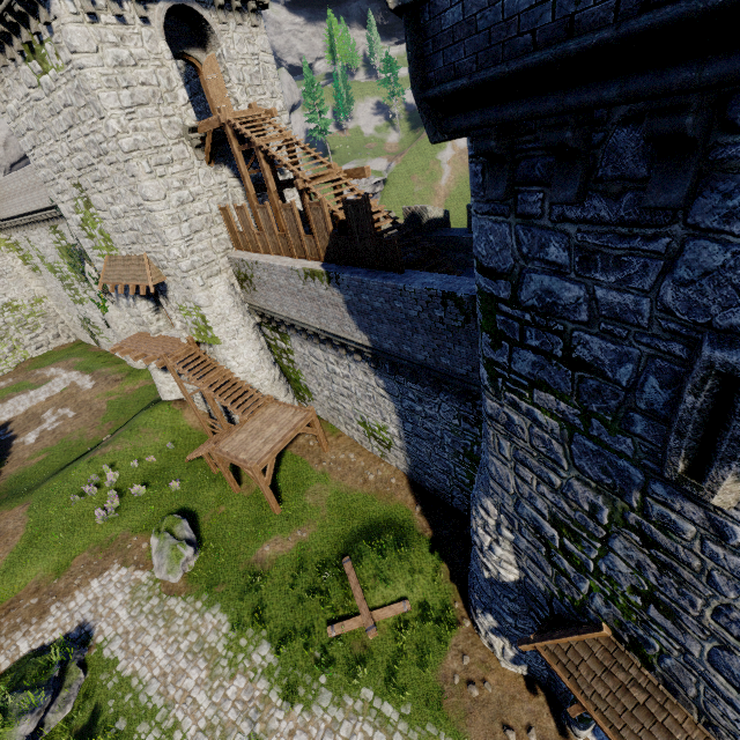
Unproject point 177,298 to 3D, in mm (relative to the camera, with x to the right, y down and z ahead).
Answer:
(-9975, -3685, 19172)

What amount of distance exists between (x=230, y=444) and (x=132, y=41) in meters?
16.7

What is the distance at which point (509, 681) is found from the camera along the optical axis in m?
10.9

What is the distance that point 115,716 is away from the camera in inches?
481

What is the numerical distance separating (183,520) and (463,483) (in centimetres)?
1287

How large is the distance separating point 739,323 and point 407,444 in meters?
13.2

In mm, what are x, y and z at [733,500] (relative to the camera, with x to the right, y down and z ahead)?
(3770, 1349, 3836)

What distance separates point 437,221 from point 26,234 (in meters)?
39.5

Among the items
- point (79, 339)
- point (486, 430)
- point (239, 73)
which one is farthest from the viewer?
point (79, 339)

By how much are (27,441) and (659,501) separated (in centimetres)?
3723

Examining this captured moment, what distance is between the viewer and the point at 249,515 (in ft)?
58.3

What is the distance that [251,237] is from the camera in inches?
675

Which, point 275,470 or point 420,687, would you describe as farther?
point 275,470

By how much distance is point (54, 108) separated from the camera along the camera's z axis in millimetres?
15648

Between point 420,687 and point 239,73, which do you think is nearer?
point 420,687

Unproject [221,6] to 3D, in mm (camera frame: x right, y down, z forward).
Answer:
(-6651, -16278, 16562)

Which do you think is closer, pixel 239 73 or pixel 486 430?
pixel 486 430

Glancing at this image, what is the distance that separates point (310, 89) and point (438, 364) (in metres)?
74.8

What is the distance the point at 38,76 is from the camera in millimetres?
15055

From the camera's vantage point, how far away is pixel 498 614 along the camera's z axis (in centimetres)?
1066

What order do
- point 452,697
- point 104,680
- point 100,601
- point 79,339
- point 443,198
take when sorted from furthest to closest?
point 443,198 > point 79,339 > point 100,601 > point 104,680 > point 452,697

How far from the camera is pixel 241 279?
1902 cm

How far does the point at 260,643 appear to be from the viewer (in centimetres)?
1311
